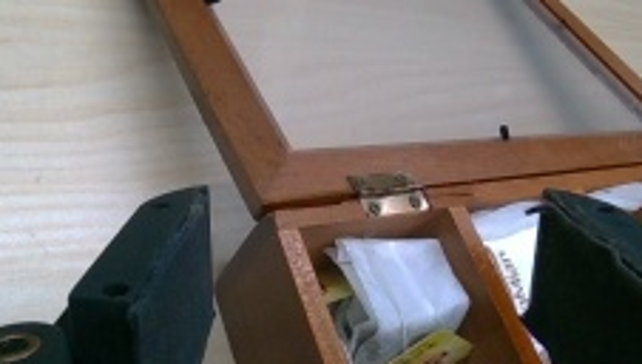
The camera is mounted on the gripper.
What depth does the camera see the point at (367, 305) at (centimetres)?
16.6
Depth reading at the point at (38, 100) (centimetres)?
21.2
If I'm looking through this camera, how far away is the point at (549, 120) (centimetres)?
30.6
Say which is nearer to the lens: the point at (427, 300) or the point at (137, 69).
point at (427, 300)
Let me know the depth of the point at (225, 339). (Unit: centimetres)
19.3
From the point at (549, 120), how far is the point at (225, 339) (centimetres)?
20.0
